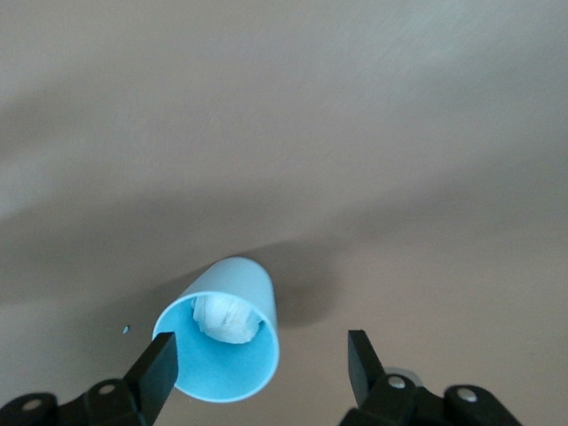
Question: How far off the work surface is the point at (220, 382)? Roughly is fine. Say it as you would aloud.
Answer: Eight centimetres.

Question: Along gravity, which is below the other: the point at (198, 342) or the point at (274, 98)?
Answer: The point at (274, 98).

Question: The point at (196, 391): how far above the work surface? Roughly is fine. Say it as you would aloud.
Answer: Nine centimetres.

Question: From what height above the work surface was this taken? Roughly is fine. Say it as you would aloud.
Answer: Twenty-six centimetres.

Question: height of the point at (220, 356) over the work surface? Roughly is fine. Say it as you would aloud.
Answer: Five centimetres.

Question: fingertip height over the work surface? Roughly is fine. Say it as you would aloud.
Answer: Eleven centimetres.

